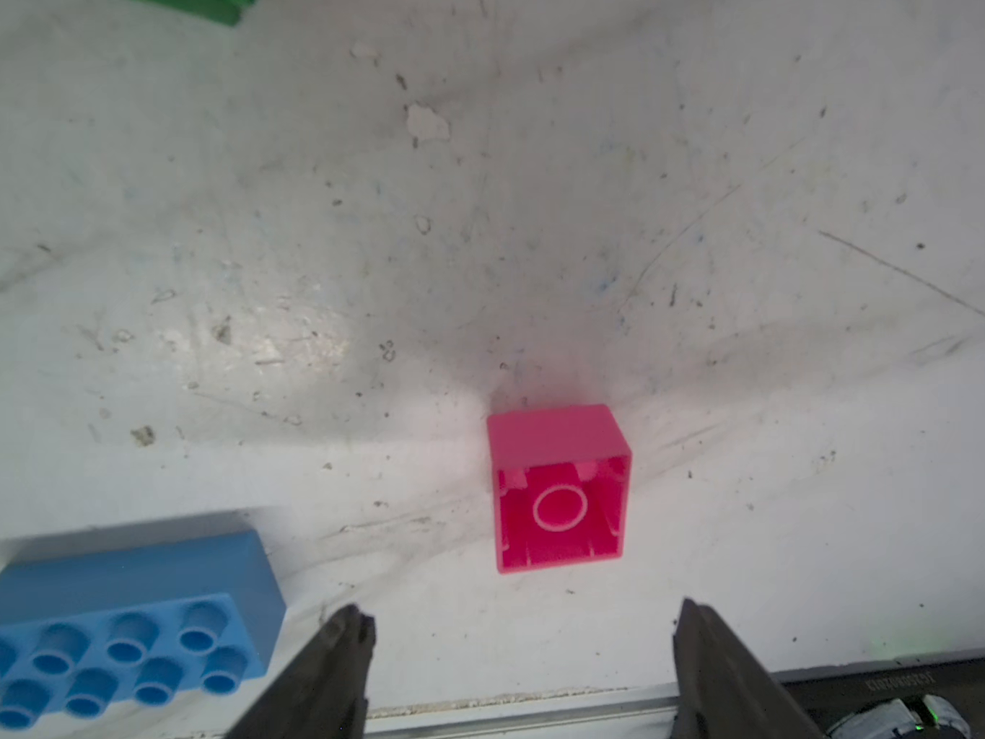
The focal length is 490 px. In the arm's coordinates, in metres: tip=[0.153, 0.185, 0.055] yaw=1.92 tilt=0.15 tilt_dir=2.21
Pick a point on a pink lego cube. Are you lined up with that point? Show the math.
Pink lego cube: at (557, 491)
Going straight down, the gripper lands at: (517, 549)
Error right in the picture ~ 0.010 m
Error up in the picture ~ 0.010 m
Picture right, in the arm's axes = (cos(yaw), sin(yaw)) = (cos(1.92), sin(1.92)) = (-0.342, 0.940)
Picture up, in the arm's axes = (-sin(yaw), cos(yaw)) = (-0.940, -0.342)
Move = error right * picture right + error up * picture up = 0.010 * (-0.342, 0.940) + 0.010 * (-0.940, -0.342) = (-0.013, 0.006) m
New position = tip + move = (0.153, 0.185) + (-0.013, 0.006) = (0.140, 0.191) m
Length of the move = sqrt((-0.013)**2 + 0.006**2) = 0.014 m
Lined up (within 0.02 m)? 0.014 < 0.02, so yes
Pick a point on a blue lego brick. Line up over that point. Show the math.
Blue lego brick: at (116, 610)
Going straight down, the gripper lands at: (517, 549)
Error right in the picture ~ -0.094 m
Error up in the picture ~ -0.014 m
Picture right, in the arm's axes = (cos(yaw), sin(yaw)) = (cos(1.92), sin(1.92)) = (-0.342, 0.940)
Picture up, in the arm's axes = (-sin(yaw), cos(yaw)) = (-0.940, -0.342)
Move = error right * picture right + error up * picture up = -0.094 * (-0.342, 0.940) + (-0.014) * (-0.940, -0.342) = (0.045, -0.084) m
New position = tip + move = (0.153, 0.185) + (0.045, -0.084) = (0.198, 0.101) m
Length of the move = sqrt(0.045**2 + (-0.084)**2) = 0.095 m
Already lined up (within 0.02 m)? 0.095 >= 0.02, so no
